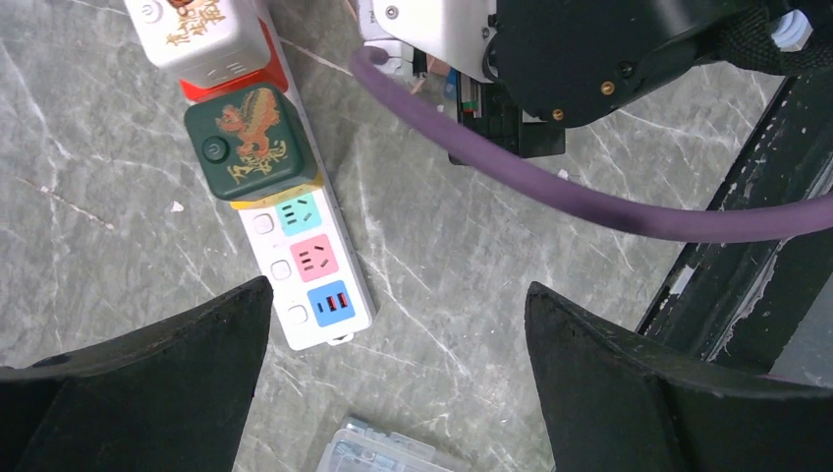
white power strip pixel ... (305, 265)
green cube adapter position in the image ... (250, 144)
